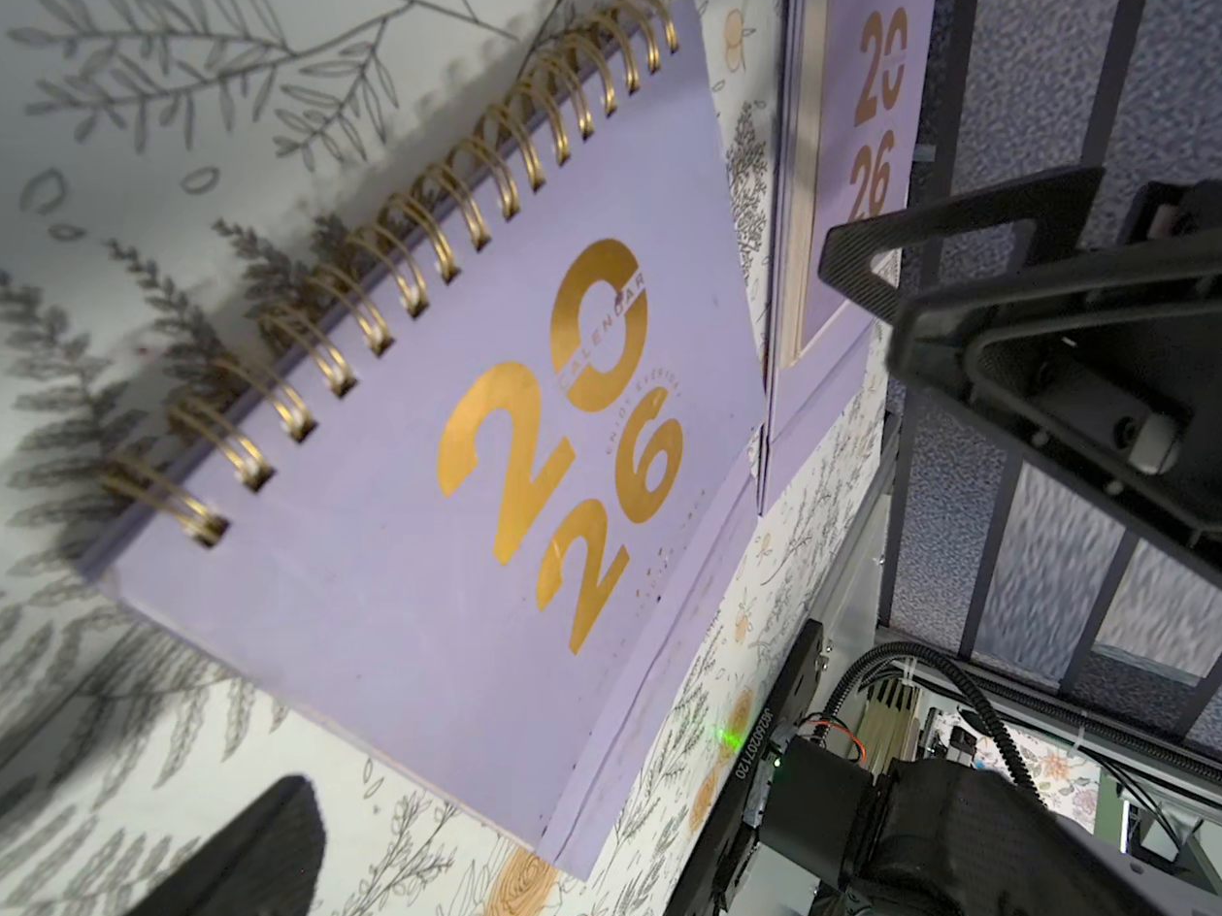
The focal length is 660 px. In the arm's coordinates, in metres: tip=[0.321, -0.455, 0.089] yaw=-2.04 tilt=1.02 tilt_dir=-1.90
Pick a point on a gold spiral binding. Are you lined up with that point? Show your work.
Gold spiral binding: pixel (131, 475)
Where the gripper would land if it went straight down: (370, 657)
Offset right in the image ≈ -0.028 m
Offset up in the image ≈ 0.044 m
Image right, in the arm's axes = (cos(yaw), sin(yaw)) = (cos(-2.04), sin(-2.04)) = (-0.452, -0.892)
Image up, in the arm's axes = (-sin(yaw), cos(yaw)) = (0.892, -0.452)
Move = offset right × image right + offset up × image up = -0.028 × (-0.452, -0.892) + 0.044 × (0.892, -0.452) = (0.052, 0.005) m
New position = tip + move = (0.321, -0.455) + (0.052, 0.005) = (0.373, -0.450) m
Distance to move = √(0.052² + 0.005²) = 0.052 m
Lined up (within 0.02 m)? 0.052 ≥ 0.02, so no
